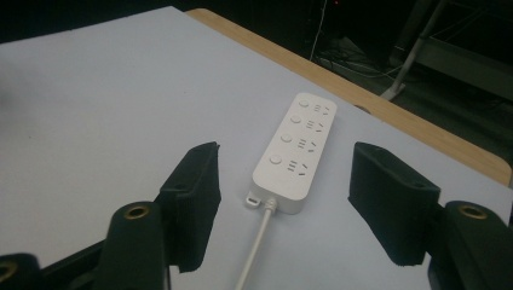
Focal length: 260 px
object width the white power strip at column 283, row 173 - 6 cm.
